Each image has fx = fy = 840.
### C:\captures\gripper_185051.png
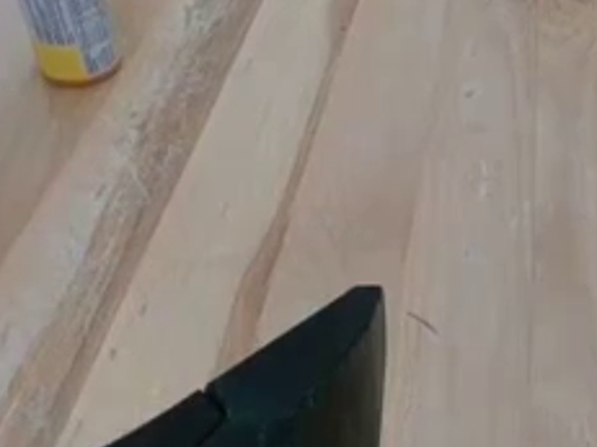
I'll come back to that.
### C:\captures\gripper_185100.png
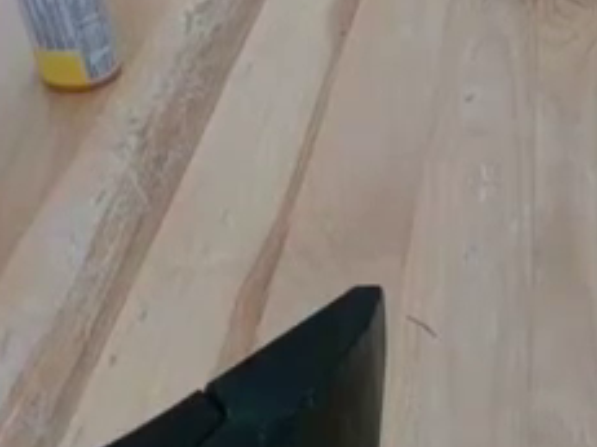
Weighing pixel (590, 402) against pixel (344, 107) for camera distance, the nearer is pixel (590, 402).
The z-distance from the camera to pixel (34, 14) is 36.3 centimetres.
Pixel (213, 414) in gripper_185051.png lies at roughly 7.3 centimetres from the camera.
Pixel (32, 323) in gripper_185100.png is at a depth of 30.3 centimetres.
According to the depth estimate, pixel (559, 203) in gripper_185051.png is 32.4 centimetres from the camera.
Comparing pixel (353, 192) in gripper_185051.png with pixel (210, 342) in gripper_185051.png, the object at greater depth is pixel (353, 192) in gripper_185051.png.
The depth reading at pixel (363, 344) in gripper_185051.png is 9.0 centimetres.
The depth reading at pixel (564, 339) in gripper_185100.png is 28.1 centimetres.
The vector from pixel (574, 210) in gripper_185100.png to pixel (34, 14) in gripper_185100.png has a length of 23.4 centimetres.
